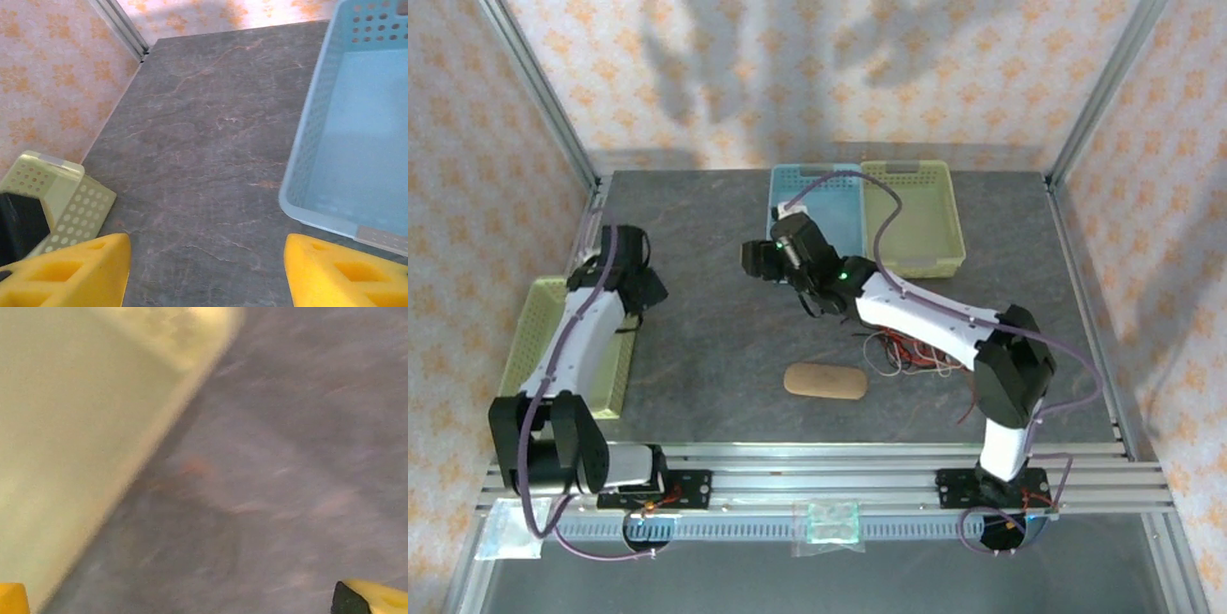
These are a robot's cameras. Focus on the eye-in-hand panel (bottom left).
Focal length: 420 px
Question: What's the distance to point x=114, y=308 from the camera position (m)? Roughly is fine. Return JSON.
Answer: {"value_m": 0.23}

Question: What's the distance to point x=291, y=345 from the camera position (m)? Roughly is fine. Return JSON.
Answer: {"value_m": 0.24}

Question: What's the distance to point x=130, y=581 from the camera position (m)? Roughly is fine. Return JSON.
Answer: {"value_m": 0.22}

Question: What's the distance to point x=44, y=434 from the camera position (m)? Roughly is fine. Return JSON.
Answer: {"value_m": 0.22}

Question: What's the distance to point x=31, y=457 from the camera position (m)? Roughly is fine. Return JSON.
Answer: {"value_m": 0.22}

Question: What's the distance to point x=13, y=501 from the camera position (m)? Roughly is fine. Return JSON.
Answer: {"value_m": 0.22}

